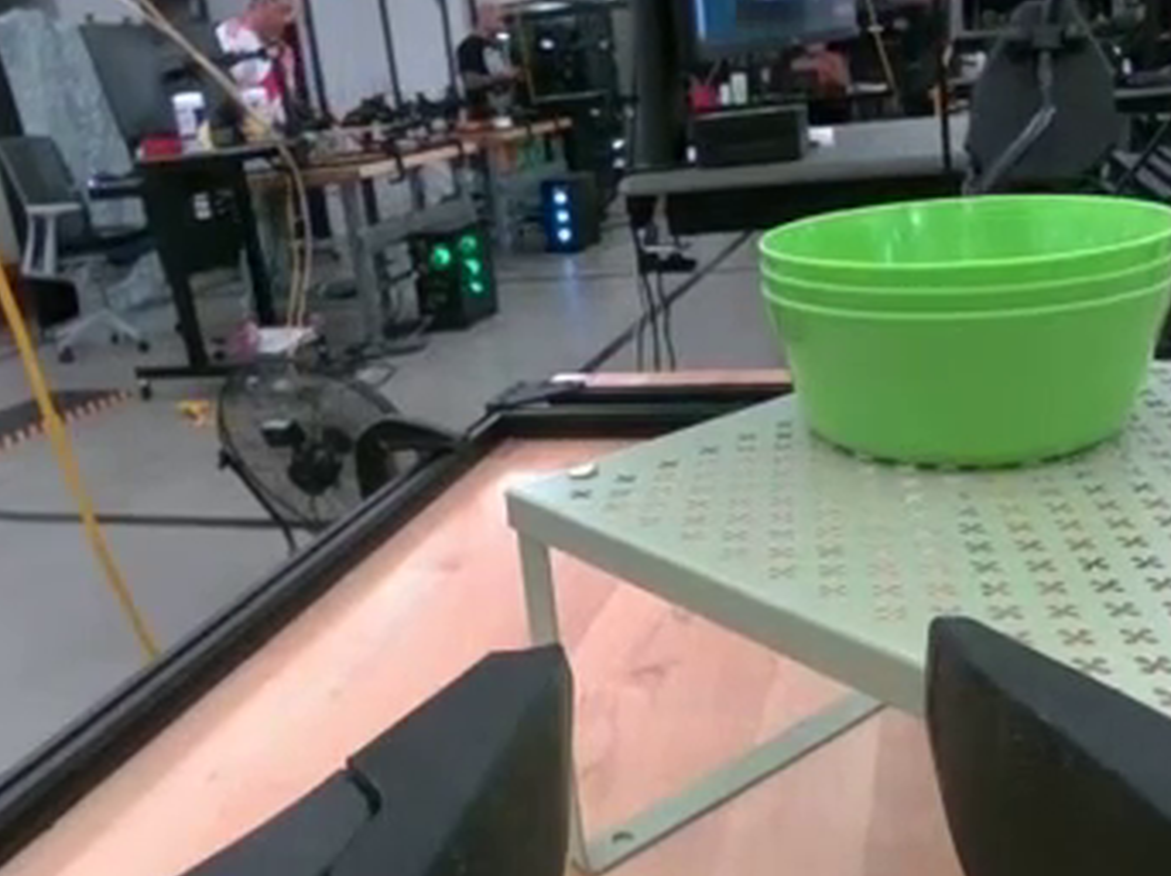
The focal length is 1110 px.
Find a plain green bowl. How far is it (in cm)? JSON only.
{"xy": [936, 388], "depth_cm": 28.6}
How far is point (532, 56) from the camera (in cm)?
531.1
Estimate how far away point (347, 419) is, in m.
2.526
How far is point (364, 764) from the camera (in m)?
0.075
